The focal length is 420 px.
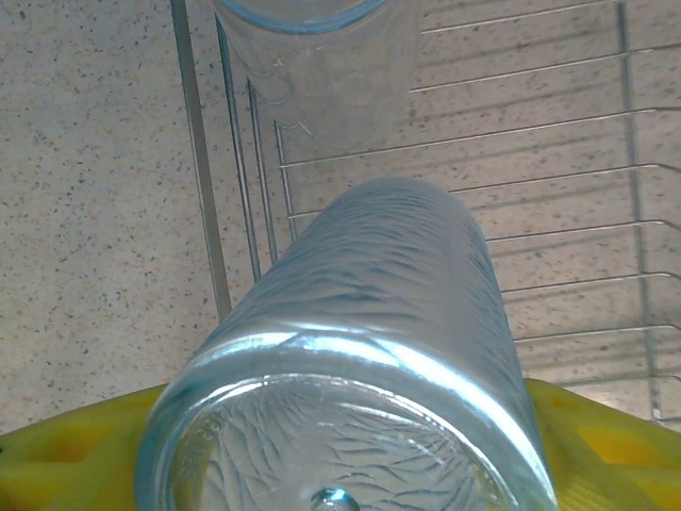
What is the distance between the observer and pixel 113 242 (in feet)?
0.893

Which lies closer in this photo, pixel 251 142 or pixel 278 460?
pixel 278 460

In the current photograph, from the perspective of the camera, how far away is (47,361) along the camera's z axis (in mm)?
282

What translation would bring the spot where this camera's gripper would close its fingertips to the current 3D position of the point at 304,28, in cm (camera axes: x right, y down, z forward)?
(-1.0, -9.1, 1.1)

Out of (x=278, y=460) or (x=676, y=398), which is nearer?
(x=278, y=460)

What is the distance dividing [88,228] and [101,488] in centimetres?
25.1

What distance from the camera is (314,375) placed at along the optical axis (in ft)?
0.224

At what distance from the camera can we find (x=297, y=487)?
0.075 metres

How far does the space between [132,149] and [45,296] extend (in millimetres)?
117

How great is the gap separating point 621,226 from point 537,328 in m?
0.081

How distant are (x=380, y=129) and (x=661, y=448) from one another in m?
0.220

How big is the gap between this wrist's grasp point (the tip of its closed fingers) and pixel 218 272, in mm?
196

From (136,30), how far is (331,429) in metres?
0.285

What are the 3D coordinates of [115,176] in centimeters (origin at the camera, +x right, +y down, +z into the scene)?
(-14.7, -5.1, 26.8)

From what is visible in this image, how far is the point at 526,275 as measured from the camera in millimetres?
260

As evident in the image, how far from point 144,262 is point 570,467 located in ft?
0.872

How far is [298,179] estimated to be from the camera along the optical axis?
262 mm

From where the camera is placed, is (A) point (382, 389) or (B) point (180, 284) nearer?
(A) point (382, 389)

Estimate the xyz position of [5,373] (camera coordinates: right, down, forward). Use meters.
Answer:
(-0.232, 0.082, 0.284)

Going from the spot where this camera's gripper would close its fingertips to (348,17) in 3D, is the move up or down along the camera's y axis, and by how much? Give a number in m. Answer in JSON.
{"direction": "up", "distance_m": 0.094}

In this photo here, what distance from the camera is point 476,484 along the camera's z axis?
0.227 feet

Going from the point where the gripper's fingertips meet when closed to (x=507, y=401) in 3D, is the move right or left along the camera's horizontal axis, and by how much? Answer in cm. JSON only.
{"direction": "right", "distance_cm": 2.7}

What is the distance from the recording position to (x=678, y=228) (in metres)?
0.253

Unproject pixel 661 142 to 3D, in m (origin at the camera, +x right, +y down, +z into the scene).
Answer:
(0.195, -0.068, 0.249)

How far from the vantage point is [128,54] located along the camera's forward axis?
26.1 centimetres
